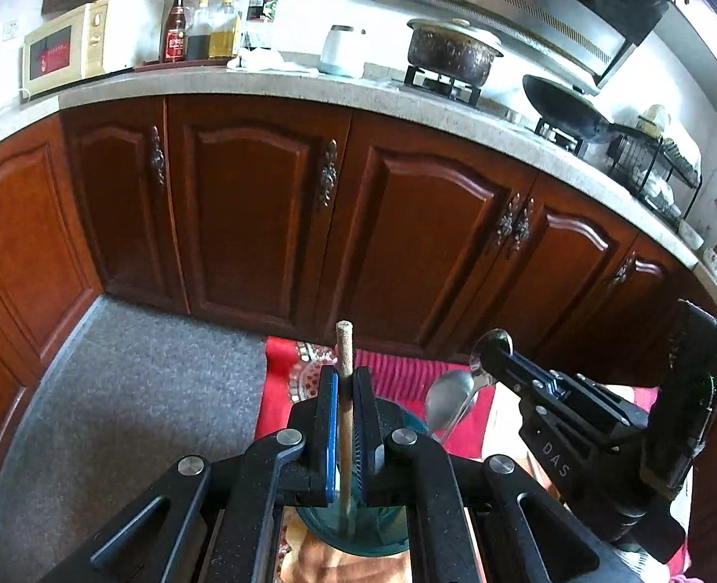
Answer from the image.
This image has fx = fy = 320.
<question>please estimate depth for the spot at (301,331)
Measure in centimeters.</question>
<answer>93.3 centimeters.</answer>
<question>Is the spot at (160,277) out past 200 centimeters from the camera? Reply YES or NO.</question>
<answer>NO.</answer>
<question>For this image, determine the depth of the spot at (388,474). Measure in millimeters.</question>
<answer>72 millimeters.</answer>
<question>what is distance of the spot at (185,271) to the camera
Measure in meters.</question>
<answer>0.802 meters.</answer>
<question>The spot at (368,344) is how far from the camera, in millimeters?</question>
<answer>956 millimeters.</answer>
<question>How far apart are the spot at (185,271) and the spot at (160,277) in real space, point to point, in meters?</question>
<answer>0.107 meters.</answer>
